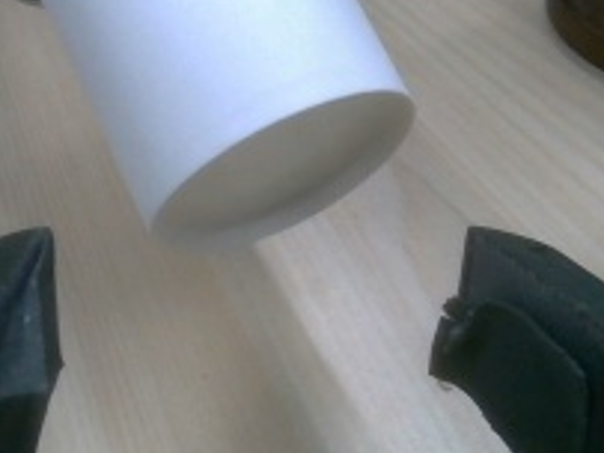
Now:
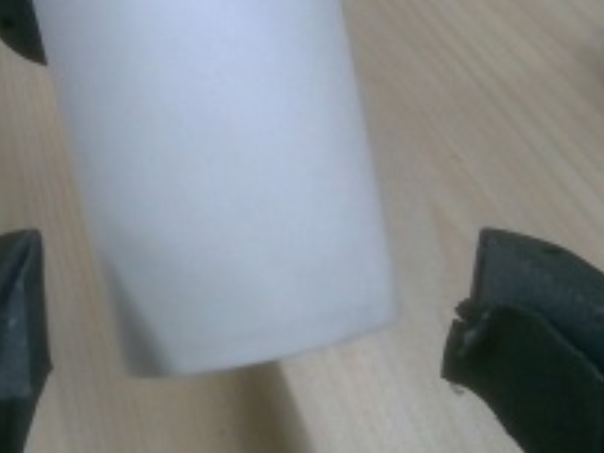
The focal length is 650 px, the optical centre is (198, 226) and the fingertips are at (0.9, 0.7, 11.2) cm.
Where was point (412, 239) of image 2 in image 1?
[373, 186]
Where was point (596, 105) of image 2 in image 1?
[535, 49]
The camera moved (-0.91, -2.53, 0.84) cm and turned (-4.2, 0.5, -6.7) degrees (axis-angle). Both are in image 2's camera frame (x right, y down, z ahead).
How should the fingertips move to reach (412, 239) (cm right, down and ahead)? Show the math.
Same point in image 1: (373, 186)
Lens distortion: small
Corrected for the turn = (373, 186) rotated by (4.2, -0.5, 6.7) degrees = (374, 159)
Parallax in y = 159 − 239 = -80 px
Pixels from centre = 159 − 226 = -67 px
Depth = (focal length × move down − pixels from centre × move ahead) / parallax = (650 × (-2.53) − (-67) × 0.84) / (-80) = (-1644.5 − (-56.28)) / (-80) = -1588.22 / (-80) = 19.9 cm
Right of the camera = (x − centre x) × depth / focal length = (412 − 198) × 19.9 / 650 = 6.6 cm
Down from the camera = (y − centre y) × depth / focal length = (239 − 226) × 19.9 / 650 = 0.4 cm
Offset = (right, down, depth) − fingertips = (6.6, 0.4, 19.9) − (0.9, 0.7, 11.2) = (5.7, -0.3, 8.7) cm
Between the fingers? no
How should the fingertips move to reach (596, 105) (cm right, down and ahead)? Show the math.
Same point in image 1: (535, 49)
Lens distortion: small
Corrected for the turn = (535, 49) rotated by (4.2, -0.5, 6.7) degrees = (556, 39)
Parallax in y = 39 − 105 = -66 px
Pixels from centre = 39 − 226 = -187 px
Depth = (focal length × move down − pixels from centre × move ahead) / parallax = (650 × (-2.53) − (-187) × 0.84) / (-66) = (-1644.5 − (-157.08)) / (-66) = -1487.42 / (-66) = 22.5 cm
Right of the camera ≈ 14.0 cm
Down from the camera ≈ -4.2 cm
Offset = (right, down, depth) − fingertips = (14.0, -4.2, 22.5) − (0.9, 0.7, 11.2) = (13.1, -4.9, 11.3) cm
Between the fingers? no
